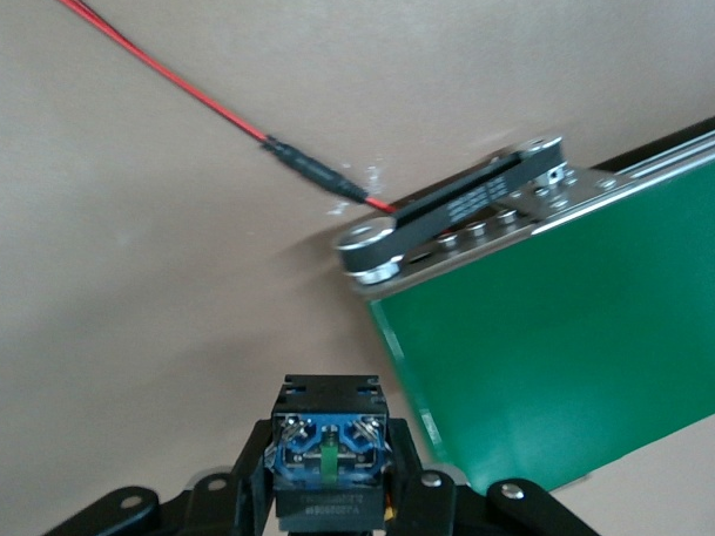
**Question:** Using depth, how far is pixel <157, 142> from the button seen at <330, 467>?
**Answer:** 17.6 cm.

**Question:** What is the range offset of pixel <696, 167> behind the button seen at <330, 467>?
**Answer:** 7.2 cm.

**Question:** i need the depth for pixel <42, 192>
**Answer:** 22.1 cm.

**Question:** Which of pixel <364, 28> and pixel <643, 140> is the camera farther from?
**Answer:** Pixel <643, 140>.

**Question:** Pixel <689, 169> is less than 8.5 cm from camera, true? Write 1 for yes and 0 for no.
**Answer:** 0

